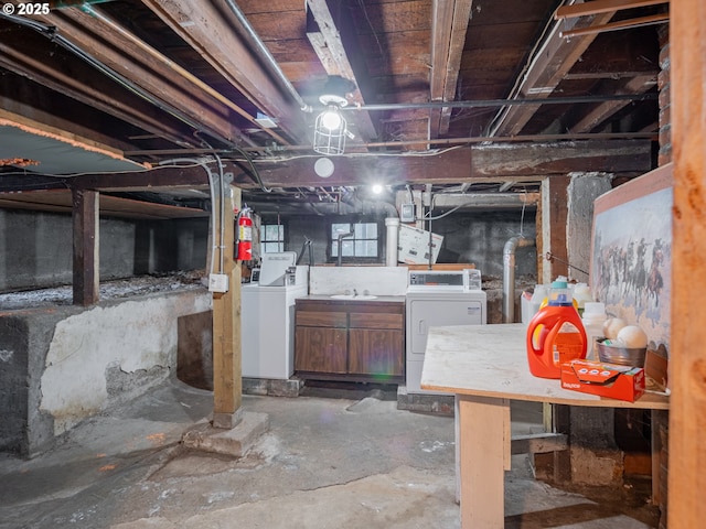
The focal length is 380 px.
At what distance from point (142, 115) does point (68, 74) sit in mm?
419

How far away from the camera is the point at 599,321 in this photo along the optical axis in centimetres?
135

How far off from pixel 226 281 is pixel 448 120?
1.72m

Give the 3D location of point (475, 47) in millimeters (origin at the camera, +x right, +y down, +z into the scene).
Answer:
(466, -821, 1445)

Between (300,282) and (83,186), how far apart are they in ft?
6.87

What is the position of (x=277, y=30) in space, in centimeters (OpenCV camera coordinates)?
(-26, -80, 130)

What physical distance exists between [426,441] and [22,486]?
102 inches

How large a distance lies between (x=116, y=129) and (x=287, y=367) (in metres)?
2.47

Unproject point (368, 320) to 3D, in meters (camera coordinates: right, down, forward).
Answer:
(0.16, 0.55, 3.75)

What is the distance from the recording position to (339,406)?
3510 mm

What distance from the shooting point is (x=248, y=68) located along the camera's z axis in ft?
4.58

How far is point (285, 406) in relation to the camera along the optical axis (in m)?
3.50

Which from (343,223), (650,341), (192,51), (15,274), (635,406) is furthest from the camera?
(343,223)

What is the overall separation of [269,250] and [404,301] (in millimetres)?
3306

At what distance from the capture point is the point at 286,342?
378 cm

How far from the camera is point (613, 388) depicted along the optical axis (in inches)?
38.7

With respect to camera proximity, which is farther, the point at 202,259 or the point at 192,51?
the point at 202,259

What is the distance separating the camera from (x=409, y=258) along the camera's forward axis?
425 cm

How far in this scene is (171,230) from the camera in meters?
6.36

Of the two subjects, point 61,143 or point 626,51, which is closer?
point 626,51

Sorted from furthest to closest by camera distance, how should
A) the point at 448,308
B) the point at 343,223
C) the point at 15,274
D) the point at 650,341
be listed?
the point at 343,223 > the point at 15,274 > the point at 448,308 > the point at 650,341

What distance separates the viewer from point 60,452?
269 centimetres
